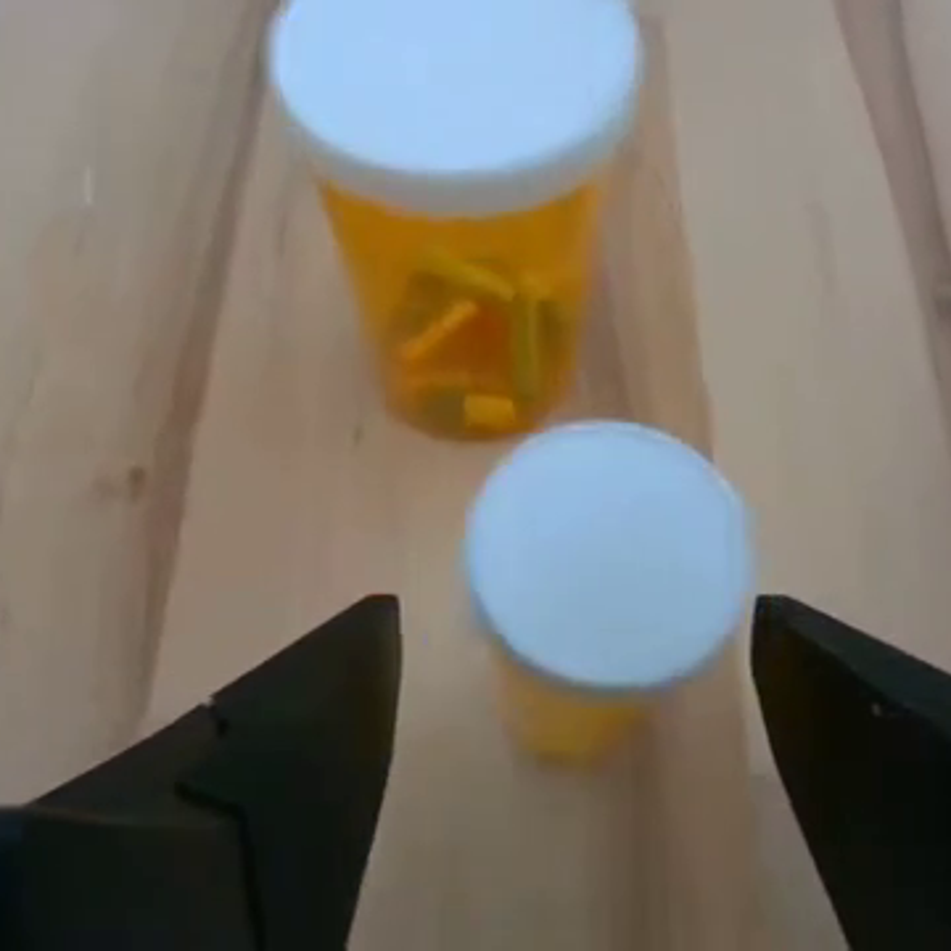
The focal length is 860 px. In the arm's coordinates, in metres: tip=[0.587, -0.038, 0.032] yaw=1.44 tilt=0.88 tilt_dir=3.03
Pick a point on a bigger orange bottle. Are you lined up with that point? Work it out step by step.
Bigger orange bottle: at (453, 159)
Going straight down, the gripper lands at: (590, 625)
Gap right in the picture: about -0.016 m
Gap up in the picture: about 0.040 m
Picture right, in the arm's axes = (cos(yaw), sin(yaw)) = (cos(1.44), sin(1.44)) = (0.130, 0.991)
Picture up, in the arm's axes = (-sin(yaw), cos(yaw)) = (-0.991, 0.130)
Move = gap right * picture right + gap up * picture up = -0.016 * (0.130, 0.991) + 0.040 * (-0.991, 0.130) = (-0.042, -0.011) m
Goal = tip + move = (0.587, -0.038) + (-0.042, -0.011) = (0.545, -0.049) m
Length of the move = sqrt((-0.042)^2 + (-0.011)^2) = 0.043 m
Lined up (within 0.02 m)? 0.043 >= 0.02, so no
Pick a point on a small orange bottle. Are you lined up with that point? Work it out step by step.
Small orange bottle: at (606, 579)
Going straight down, the gripper lands at: (590, 625)
Gap right in the picture: about -0.001 m
Gap up in the picture: about -0.008 m (measured in the arm's xy plane; from this camera angle, the point appears above the landing spot)
Picture right, in the arm's axes = (cos(yaw), sin(yaw)) = (cos(1.44), sin(1.44)) = (0.130, 0.991)
Picture up, in the arm's axes = (-sin(yaw), cos(yaw)) = (-0.991, 0.130)
Move = gap right * picture right + gap up * picture up = -0.001 * (0.130, 0.991) + (-0.008) * (-0.991, 0.130) = (0.008, -0.002) m
Goal = tip + move = (0.587, -0.038) + (0.008, -0.002) = (0.595, -0.040) m
Length of the move = sqrt(0.008^2 + (-0.002)^2) = 0.008 m
Lined up (within 0.02 m)? 0.008 < 0.02, so yes
